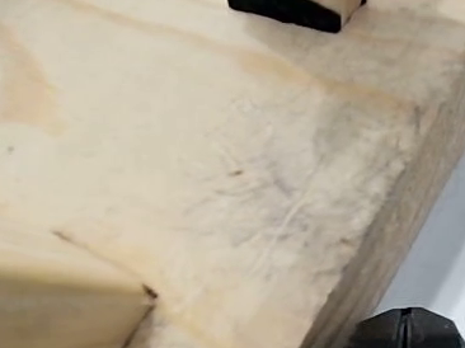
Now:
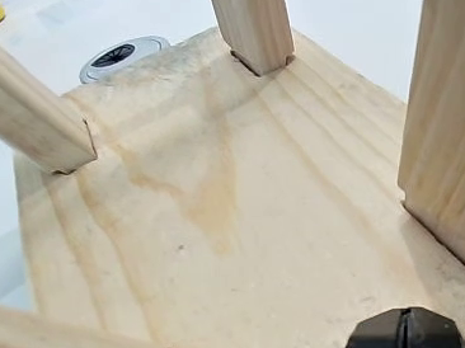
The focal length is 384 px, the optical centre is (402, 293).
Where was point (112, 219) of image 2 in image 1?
out of view
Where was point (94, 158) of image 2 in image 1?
out of view
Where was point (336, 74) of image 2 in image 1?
out of view
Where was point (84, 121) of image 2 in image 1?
out of view
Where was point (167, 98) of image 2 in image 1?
out of view
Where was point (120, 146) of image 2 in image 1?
out of view
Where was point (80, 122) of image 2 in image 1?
out of view
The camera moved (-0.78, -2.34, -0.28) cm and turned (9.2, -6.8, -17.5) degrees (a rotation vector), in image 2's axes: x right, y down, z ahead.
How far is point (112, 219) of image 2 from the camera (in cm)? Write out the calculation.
Same point in image 1: out of view, so can't triangulate
Depth: about 13.9 cm
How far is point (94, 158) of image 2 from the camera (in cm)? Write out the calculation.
Same point in image 1: out of view, so can't triangulate
Depth: about 16.2 cm
